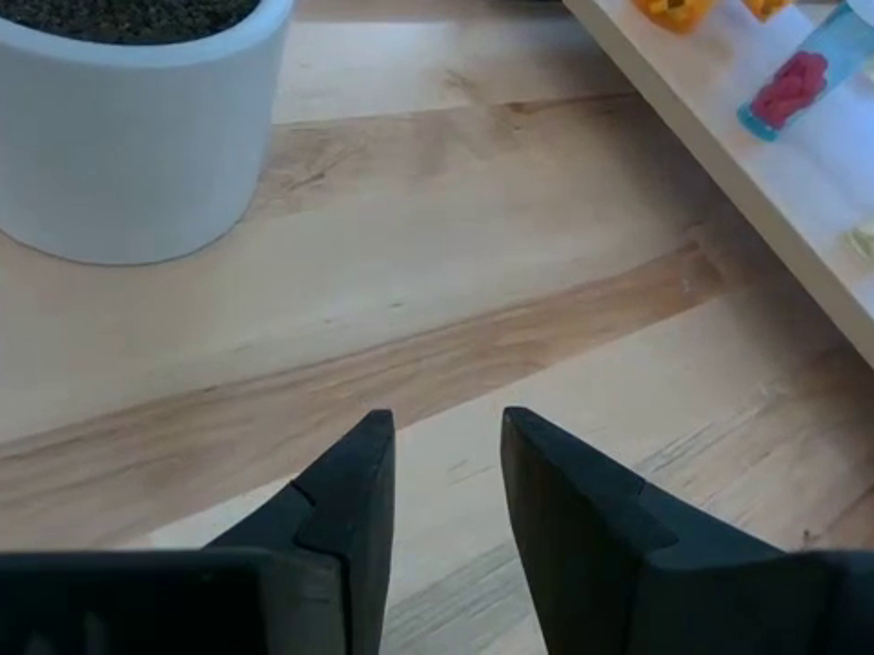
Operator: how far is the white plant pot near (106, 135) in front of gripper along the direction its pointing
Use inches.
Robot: 1.7 inches.
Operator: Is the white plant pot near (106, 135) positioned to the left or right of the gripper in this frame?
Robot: Left.
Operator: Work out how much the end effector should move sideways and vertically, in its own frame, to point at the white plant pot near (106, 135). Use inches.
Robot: 3.0 inches to the left; 2.1 inches up.
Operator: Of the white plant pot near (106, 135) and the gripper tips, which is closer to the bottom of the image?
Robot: The gripper tips.
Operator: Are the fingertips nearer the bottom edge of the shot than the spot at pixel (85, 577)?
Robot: No.
